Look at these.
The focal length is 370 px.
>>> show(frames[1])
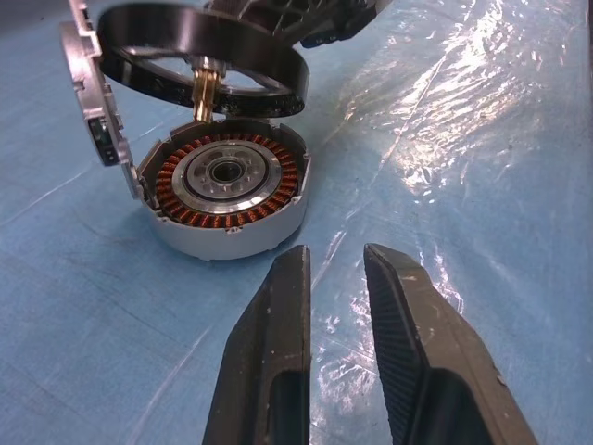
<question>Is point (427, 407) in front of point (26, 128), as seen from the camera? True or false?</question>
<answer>True</answer>
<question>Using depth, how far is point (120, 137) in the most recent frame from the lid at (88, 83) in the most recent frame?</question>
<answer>22 mm</answer>
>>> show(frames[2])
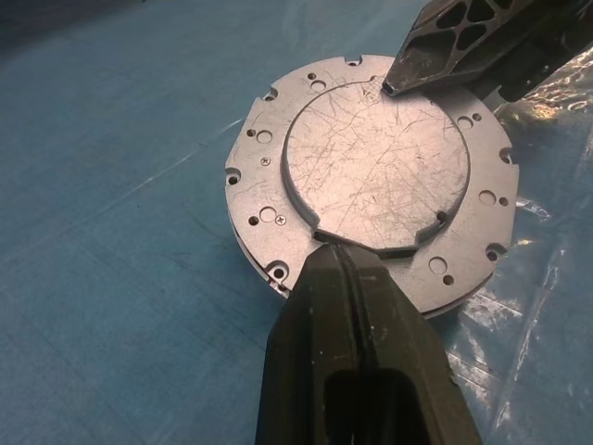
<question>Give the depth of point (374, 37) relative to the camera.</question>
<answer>282 mm</answer>
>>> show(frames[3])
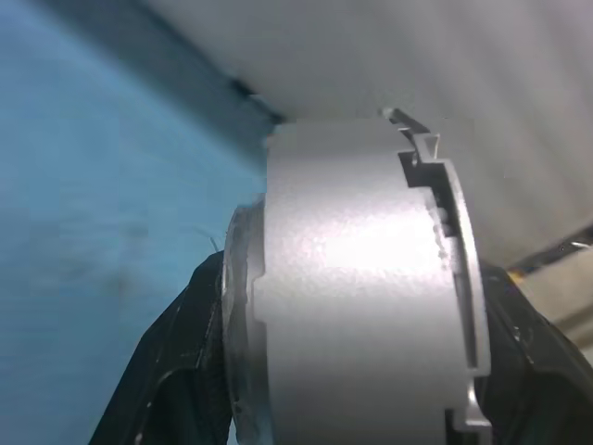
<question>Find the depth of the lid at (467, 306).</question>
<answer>65 mm</answer>
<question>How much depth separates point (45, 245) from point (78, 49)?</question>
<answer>132 mm</answer>
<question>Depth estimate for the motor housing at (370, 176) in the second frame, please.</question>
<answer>110 mm</answer>
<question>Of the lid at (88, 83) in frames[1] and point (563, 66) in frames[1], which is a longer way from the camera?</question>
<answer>Point (563, 66) in frames[1]</answer>
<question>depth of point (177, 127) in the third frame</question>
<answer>332 mm</answer>
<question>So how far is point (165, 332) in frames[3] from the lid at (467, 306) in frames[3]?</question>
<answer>55 mm</answer>
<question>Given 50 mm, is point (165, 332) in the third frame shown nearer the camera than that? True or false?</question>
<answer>False</answer>
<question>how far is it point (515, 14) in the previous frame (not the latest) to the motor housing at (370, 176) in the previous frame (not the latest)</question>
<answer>70 mm</answer>
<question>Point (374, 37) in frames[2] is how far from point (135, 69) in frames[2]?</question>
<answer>188 mm</answer>
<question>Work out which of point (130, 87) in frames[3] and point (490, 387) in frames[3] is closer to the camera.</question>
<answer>Point (490, 387) in frames[3]</answer>
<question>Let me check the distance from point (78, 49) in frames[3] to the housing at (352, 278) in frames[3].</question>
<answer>342 mm</answer>
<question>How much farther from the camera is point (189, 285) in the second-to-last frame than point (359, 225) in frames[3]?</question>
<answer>80 mm</answer>
